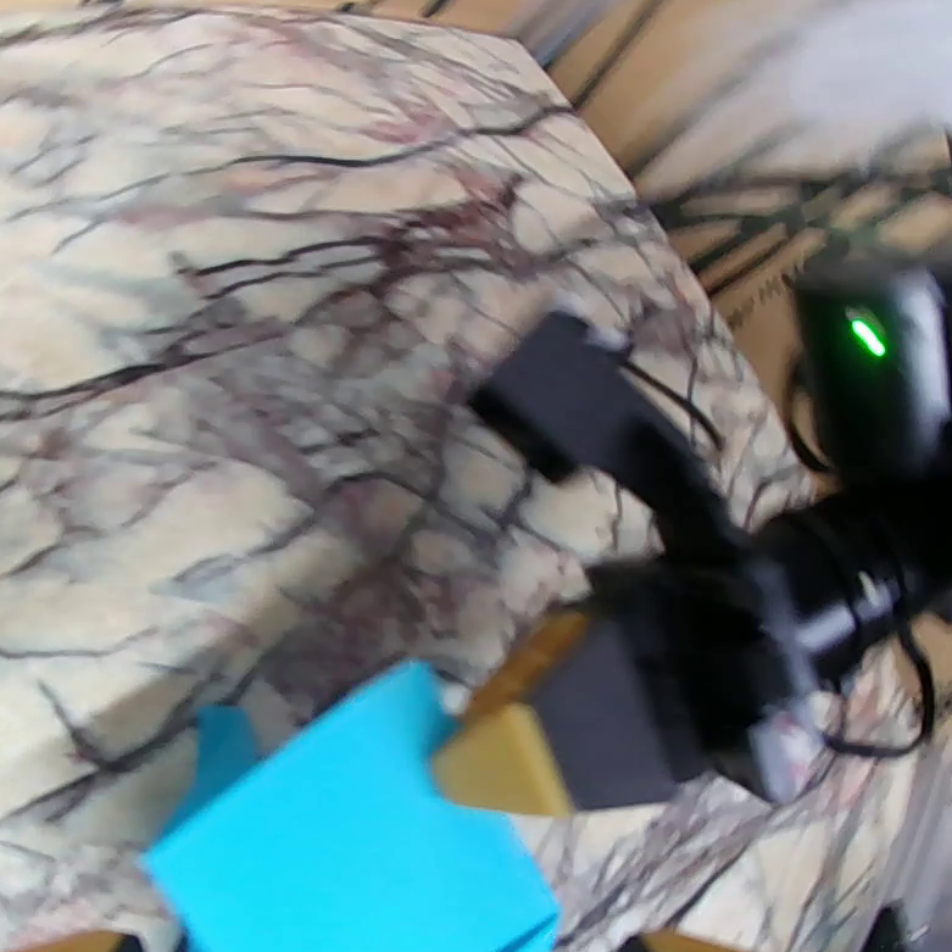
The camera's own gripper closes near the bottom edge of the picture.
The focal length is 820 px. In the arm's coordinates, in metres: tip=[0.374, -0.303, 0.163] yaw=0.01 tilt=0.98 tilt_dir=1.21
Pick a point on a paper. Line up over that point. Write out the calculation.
Paper: at (368, 927)
Spot straight below the gripper: (92, 913)
Gap right in the picture ≈ 0.066 m
Gap up in the picture ≈ -0.001 m
Picture right, in the arm's axes = (cos(yaw), sin(yaw)) = (cos(0.01), sin(0.01)) = (1.000, 0.010)
Picture up, in the arm's axes = (-sin(yaw), cos(yaw)) = (-0.010, 1.000)
Move = gap right · picture right + gap up · picture up = 0.066 · (1.000, 0.010) + (-0.001) · (-0.010, 1.000) = (0.066, 0.000) m
New position = tip + move = (0.374, -0.303) + (0.066, 0.000) = (0.440, -0.303) m
Length of the move = √(0.066² + 0.000²) = 0.066 m
Already lined up (within 0.02 m)? 0.066 ≥ 0.02, so no
